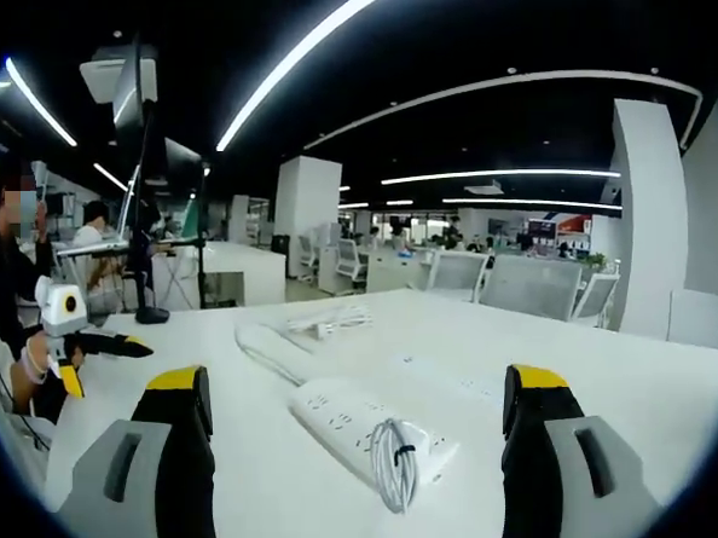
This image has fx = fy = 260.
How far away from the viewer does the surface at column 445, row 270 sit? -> The camera is 67.8 inches from the surface at column 445, row 270.
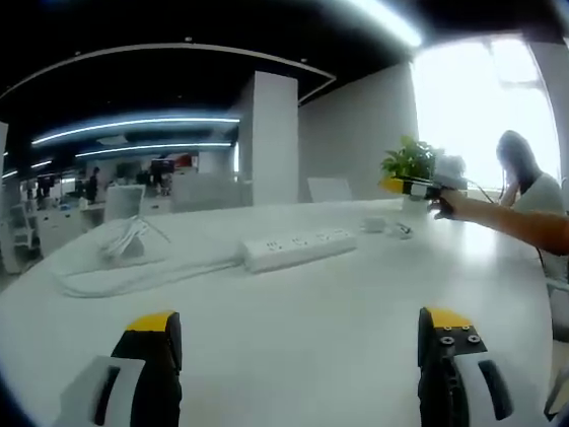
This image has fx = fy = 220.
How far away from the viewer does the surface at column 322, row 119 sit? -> The camera is 125.0 inches from the surface at column 322, row 119.
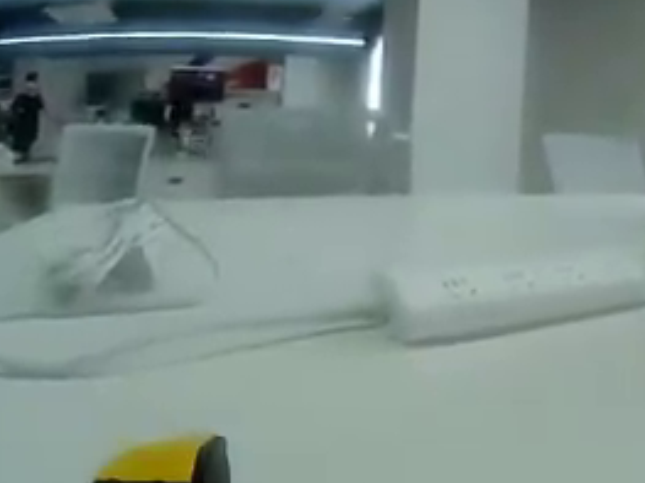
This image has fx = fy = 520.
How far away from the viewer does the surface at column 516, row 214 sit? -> The camera is 26.7 inches from the surface at column 516, row 214.
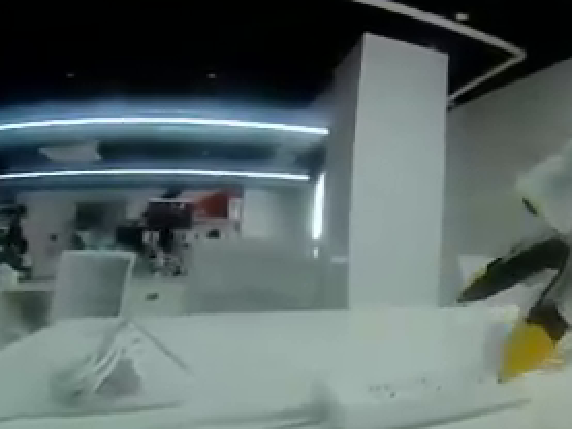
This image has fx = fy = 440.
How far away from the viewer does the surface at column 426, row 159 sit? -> The camera is 122.9 inches from the surface at column 426, row 159.
